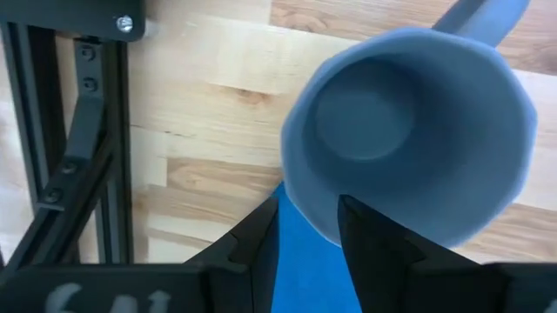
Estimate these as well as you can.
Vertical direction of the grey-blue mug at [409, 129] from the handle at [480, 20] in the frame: down
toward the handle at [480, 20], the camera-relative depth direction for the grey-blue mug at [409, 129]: closer
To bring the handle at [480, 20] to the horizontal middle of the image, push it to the left.
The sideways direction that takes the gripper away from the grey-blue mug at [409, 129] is left.
